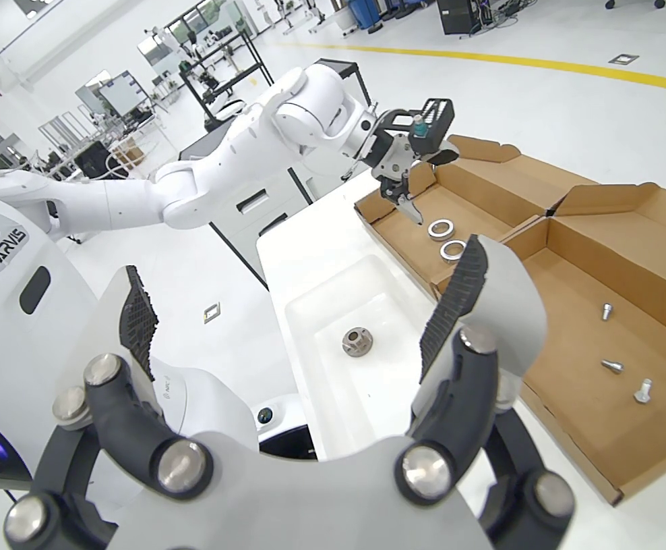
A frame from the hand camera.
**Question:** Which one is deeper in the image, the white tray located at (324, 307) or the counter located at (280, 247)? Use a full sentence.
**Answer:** Of the counter located at (280, 247) and the white tray located at (324, 307), the camera is farther from the counter.

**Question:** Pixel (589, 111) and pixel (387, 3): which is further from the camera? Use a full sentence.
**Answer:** Depth comparison of pixel (589, 111) and pixel (387, 3): the farther is pixel (387, 3).

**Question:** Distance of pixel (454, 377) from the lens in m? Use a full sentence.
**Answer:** The estimated depth of pixel (454, 377) from the camera is 0.08 metres.

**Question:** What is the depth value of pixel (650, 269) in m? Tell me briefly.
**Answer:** Pixel (650, 269) lies at roughly 0.41 metres from the camera.

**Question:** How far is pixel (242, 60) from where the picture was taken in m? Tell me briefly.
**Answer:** In camera coordinates, pixel (242, 60) has a depth of 3.89 metres.

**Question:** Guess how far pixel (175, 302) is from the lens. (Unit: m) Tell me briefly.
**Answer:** Pixel (175, 302) lies at roughly 2.34 metres from the camera.

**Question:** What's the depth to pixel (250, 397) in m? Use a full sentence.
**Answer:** From the viewpoint of this photo, pixel (250, 397) is 1.50 metres away.

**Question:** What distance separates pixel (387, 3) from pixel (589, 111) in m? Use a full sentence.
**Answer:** A straight line from pixel (387, 3) to pixel (589, 111) would be 3.97 metres long.

